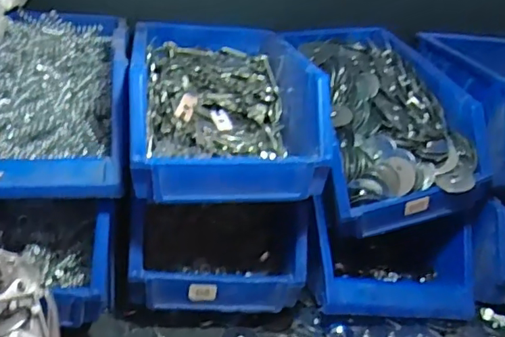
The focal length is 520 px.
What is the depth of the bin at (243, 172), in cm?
65.0
